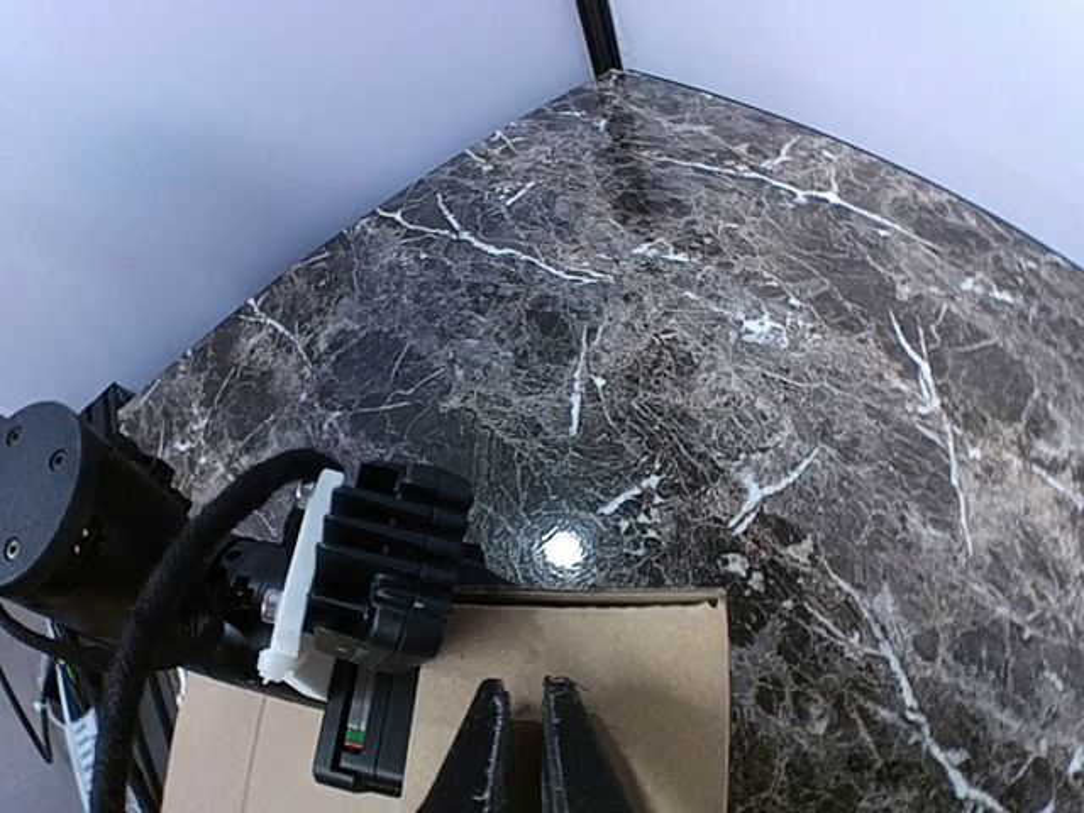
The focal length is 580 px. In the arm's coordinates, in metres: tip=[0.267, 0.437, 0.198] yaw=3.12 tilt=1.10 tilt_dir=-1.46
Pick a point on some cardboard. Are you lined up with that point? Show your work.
Cardboard: pixel (646, 652)
Spot straight below the gripper: (628, 747)
Gap right in the image ≈ 0.021 m
Gap up in the image ≈ 0.008 m
Image right, in the arm's axes = (cos(yaw), sin(yaw)) = (cos(3.12), sin(3.12)) = (-1.000, 0.022)
Image up, in the arm's axes = (-sin(yaw), cos(yaw)) = (-0.022, -1.000)
Move = gap right · image right + gap up · image up = 0.021 · (-1.000, 0.022) + 0.008 · (-0.022, -1.000) = (-0.021, -0.008) m
New position = tip + move = (0.267, 0.437) + (-0.021, -0.008) = (0.246, 0.429) m
Distance to move = √((-0.021)² + (-0.008)²) = 0.022 m
Lined up (within 0.02 m)? 0.022 ≥ 0.02, so no
